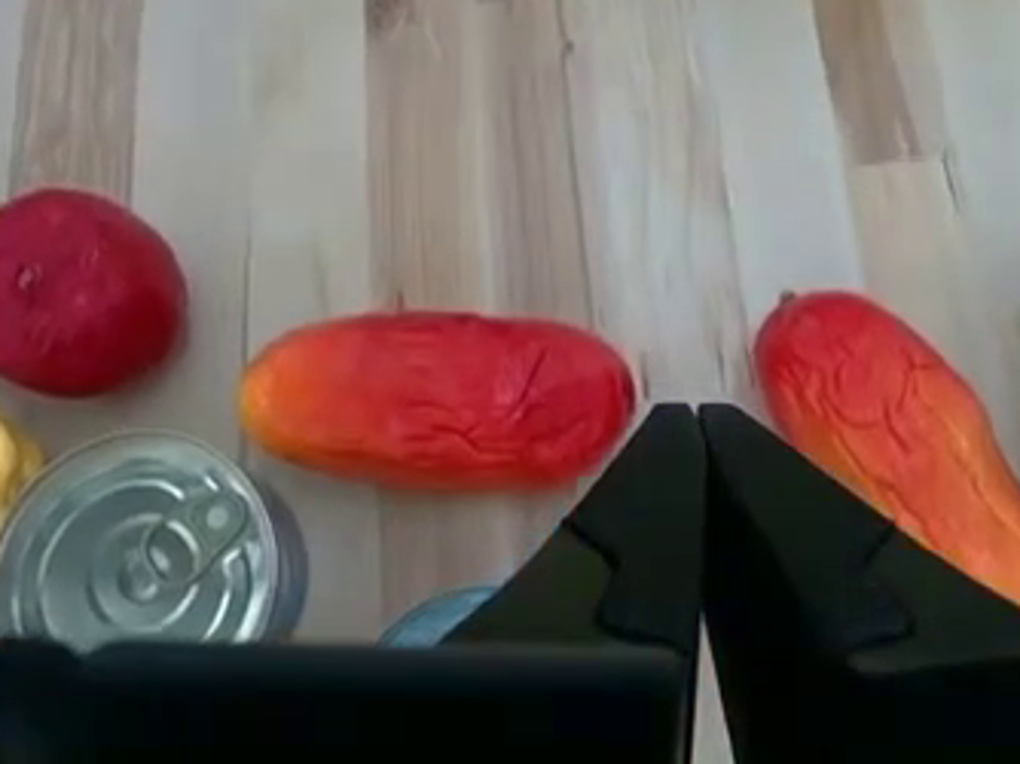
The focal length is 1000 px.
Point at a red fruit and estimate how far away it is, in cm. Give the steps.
Pixel: (68, 279)
Edges: (34, 387), (113, 202)
Size in the image = √((113 − 34)² + (387 − 202)²) = 201 px
True size ≈ 6.2 cm
Distance from the camera = focal length × true size / size in the image = 1000 × 6.2 / 201 = 30.8 cm
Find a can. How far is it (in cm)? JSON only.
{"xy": [151, 548], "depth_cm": 29.1}
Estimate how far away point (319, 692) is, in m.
0.035
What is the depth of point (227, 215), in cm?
36.3
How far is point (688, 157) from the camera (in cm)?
37.0
